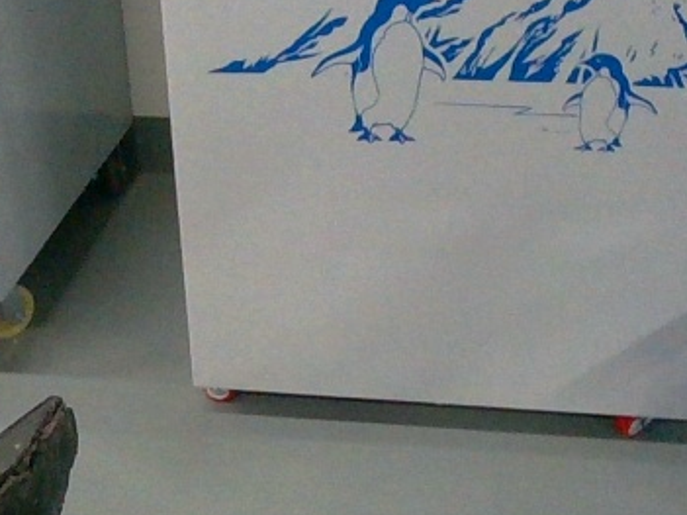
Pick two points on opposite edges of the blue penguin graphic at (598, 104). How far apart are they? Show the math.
Actual size ≈ 6.5 cm
Endpoints: (572, 71), (622, 134)
Apparent size = √((622 - 572)² + (134 - 71)²) = 80 px
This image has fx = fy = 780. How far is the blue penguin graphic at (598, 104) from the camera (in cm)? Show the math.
Depth = focal length · actual size / apparent size = 780 · 6.5 / 80 = 63.4 cm
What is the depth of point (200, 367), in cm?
77.4
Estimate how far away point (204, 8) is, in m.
0.600
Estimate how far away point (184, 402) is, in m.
0.816
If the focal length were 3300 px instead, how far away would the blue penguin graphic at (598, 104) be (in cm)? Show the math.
Depth = focal length · actual size / apparent size = 3300 · 6.5 / 80 = 268.1 cm
